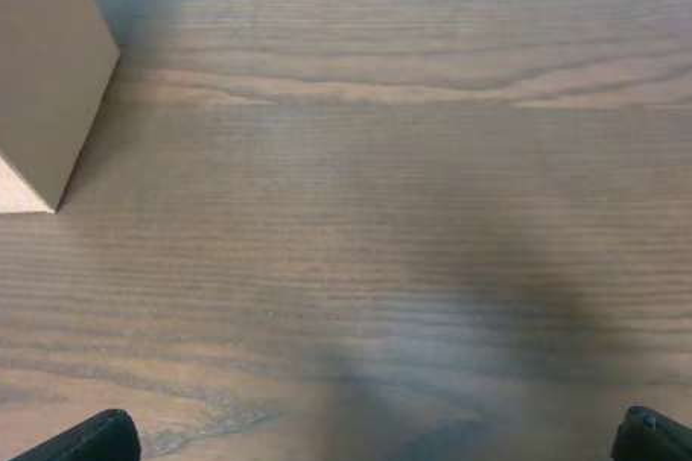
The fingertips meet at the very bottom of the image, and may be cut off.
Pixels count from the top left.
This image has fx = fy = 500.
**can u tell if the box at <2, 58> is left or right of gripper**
Left

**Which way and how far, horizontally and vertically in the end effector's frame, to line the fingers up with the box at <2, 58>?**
Left: 16.1 cm, up: 6.5 cm

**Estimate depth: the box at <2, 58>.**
About 21.2 cm

